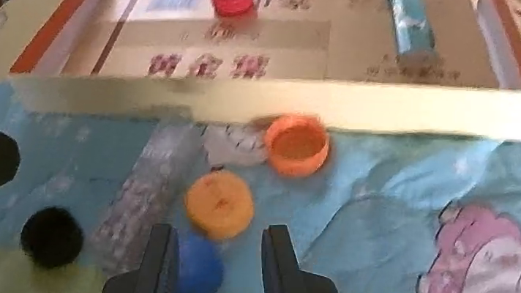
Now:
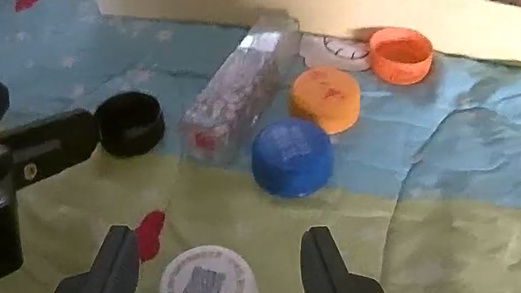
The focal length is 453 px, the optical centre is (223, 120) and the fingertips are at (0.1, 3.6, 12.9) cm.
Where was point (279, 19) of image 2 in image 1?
[181, 118]
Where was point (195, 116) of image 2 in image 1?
[97, 241]
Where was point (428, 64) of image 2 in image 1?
[324, 152]
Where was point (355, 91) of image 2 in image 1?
[245, 196]
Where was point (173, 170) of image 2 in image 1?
[91, 280]
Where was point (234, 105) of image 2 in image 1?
[131, 227]
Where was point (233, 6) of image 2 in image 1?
[140, 105]
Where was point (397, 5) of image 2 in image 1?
[291, 96]
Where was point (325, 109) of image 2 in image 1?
[214, 220]
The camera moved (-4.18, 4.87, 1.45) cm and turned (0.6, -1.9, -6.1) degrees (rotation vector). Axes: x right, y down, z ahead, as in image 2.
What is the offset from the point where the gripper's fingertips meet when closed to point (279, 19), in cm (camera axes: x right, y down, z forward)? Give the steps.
Match in image 1: (181, 118)
Lens distortion: small
Without the rotation = (181, 118) rotated by (-0.6, 1.9, 6.1) degrees = (196, 119)
Shift in y = 119 - 19 = 100 px
Pixels from centre = 119 - 120 = -1 px
Depth = (focal length * move down - pixels from centre * move ahead) / shift = (453 * 4.87 - (-1) * 1.45) / 100 = (2206.11 - (-1.45)) / 100 = 2207.56 / 100 = 22.1 cm
Right of the camera = (x - centre x) * depth / focal length = (279 - 223) * 22.1 / 453 = 2.7 cm
Down from the camera = (y - centre y) * depth / focal length = (19 - 120) * 22.1 / 453 = -4.9 cm
Offset = (right, down, depth) - fingertips = (2.7, -4.9, 22.1) - (0.1, 3.6, 12.9) = (2.6, -8.5, 9.2) cm
Between the fingers? no
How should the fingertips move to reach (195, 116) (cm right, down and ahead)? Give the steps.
Match in image 1: (97, 241)
Lens distortion: small
Without the rotation = (97, 241) rotated by (-0.6, 1.9, 6.1) degrees = (100, 232)
Shift in y = 232 - 116 = 116 px
Pixels from centre = 232 - 120 = 112 px
Depth = (focal length * move down - pixels from centre * move ahead) / shift = (453 * 4.87 - 112 * 1.45) / 116 = (2206.11 - 162.4) / 116 = 2043.71 / 116 = 17.6 cm
Right of the camera = (x - centre x) * depth / focal length = (195 - 223) * 17.6 / 453 = -1.1 cm
Down from the camera = (y - centre y) * depth / focal length = (116 - 120) * 17.6 / 453 = -0.2 cm
Offset = (right, down, depth) - fingertips = (-1.1, -0.2, 17.6) - (0.1, 3.6, 12.9) = (-1.2, -3.8, 4.7) cm
Between the fingers? no
